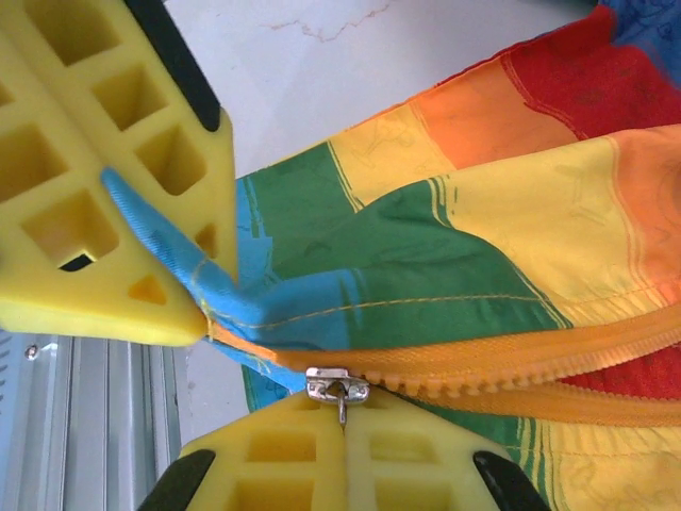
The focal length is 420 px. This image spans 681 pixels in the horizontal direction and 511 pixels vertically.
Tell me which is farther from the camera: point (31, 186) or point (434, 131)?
point (434, 131)

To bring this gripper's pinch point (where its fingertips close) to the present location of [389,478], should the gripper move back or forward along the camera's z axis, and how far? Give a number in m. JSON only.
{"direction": "back", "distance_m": 0.036}

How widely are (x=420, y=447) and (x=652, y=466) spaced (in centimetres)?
12.5

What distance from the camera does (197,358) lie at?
244mm

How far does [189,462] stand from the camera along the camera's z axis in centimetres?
6.1

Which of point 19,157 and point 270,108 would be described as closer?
point 19,157

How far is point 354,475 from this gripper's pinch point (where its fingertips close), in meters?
0.036

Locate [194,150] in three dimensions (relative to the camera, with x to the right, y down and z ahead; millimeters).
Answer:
(-28, -20, 80)

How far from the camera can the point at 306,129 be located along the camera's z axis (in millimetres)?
297

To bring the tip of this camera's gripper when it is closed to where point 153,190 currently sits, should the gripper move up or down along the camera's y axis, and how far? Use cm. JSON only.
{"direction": "up", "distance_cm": 4.5}

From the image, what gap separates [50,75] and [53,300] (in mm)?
35

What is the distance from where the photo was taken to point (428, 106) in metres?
0.264

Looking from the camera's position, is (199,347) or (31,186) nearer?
(31,186)

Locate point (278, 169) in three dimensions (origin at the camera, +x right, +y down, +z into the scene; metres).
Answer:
(-0.041, -0.059, 0.286)

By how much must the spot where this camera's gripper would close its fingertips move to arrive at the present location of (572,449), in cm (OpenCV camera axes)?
(8.2, 3.5, 5.2)

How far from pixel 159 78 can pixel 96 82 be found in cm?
1.1

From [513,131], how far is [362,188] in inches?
3.59

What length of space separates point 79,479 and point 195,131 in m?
0.246

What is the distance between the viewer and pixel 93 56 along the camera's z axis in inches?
2.69

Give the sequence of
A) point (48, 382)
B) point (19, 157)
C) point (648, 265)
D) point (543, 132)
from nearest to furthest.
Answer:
point (19, 157) → point (648, 265) → point (543, 132) → point (48, 382)

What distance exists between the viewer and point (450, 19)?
298 mm

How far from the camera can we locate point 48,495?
9.26 inches

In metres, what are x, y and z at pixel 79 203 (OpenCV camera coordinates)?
(-0.042, -0.008, 0.067)

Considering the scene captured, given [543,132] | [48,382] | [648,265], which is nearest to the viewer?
[648,265]

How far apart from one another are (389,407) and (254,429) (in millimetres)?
25

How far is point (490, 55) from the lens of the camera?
27.0 cm

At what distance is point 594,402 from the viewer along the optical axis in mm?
149
